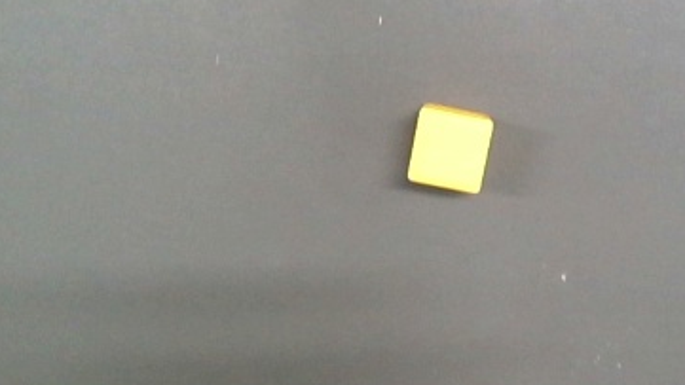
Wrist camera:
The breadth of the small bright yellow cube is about 1.9 inches.
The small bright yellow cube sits 19.6 inches from the camera.
